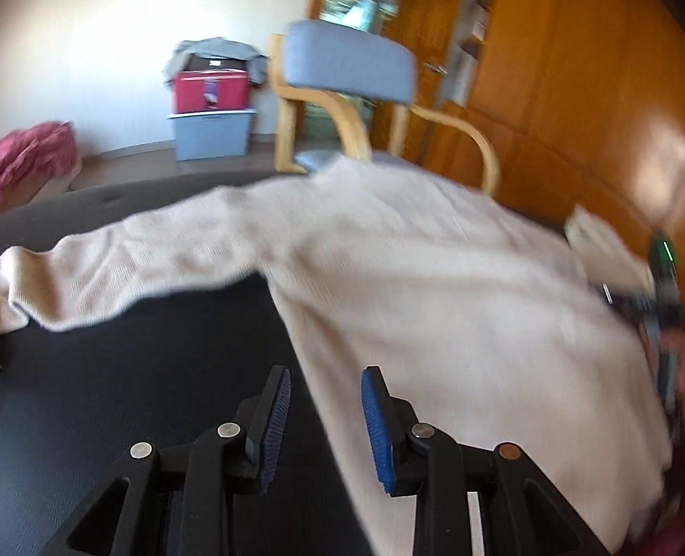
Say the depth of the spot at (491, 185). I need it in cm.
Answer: about 72.3 cm
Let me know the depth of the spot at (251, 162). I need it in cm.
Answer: about 182.1 cm
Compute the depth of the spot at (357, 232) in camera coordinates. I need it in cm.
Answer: about 25.9 cm
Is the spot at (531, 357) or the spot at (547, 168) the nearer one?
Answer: the spot at (531, 357)
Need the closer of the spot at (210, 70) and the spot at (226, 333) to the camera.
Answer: the spot at (226, 333)
